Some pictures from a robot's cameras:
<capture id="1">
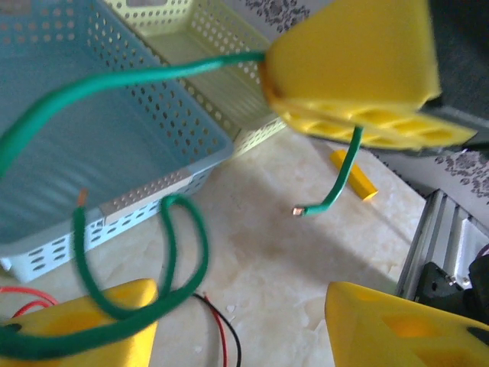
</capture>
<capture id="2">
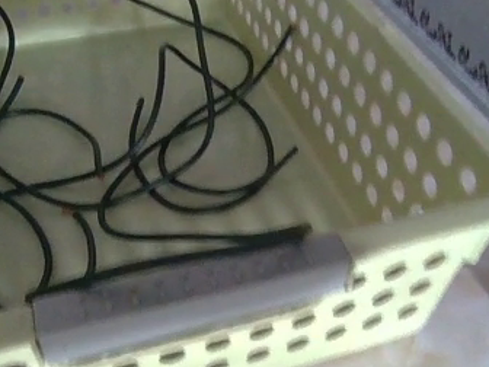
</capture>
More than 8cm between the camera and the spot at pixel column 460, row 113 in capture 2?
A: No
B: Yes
B

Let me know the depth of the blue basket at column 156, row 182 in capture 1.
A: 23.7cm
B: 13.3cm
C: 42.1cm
A

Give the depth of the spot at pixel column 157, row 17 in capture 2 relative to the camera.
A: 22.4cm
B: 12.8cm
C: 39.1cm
C

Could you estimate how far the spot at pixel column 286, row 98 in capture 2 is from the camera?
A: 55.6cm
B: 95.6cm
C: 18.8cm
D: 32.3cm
D

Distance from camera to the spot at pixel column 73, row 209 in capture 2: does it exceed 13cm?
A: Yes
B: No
A

